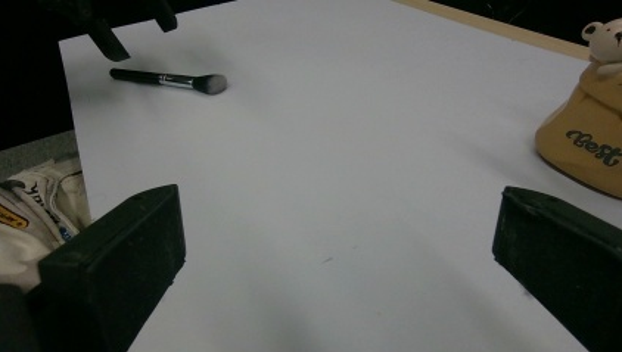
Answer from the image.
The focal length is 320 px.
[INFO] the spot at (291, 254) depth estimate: 19.9 cm
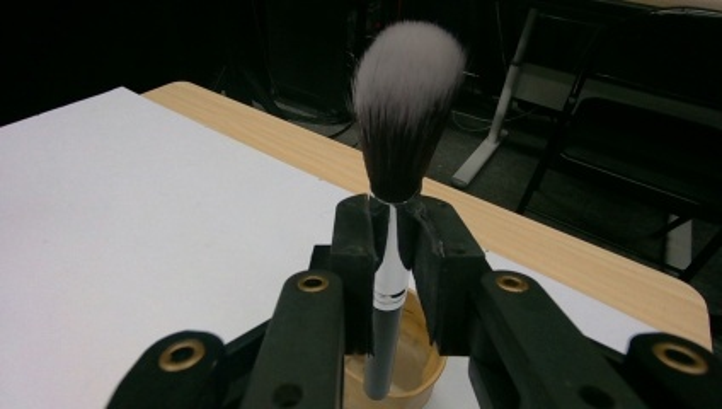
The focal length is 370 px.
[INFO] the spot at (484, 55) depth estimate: 188.4 cm
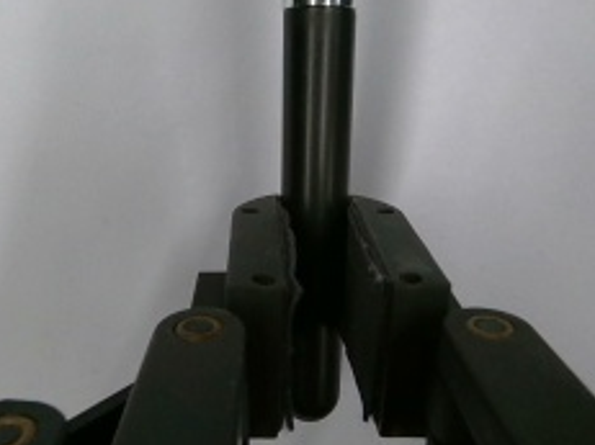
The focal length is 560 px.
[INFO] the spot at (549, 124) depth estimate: 13.0 cm
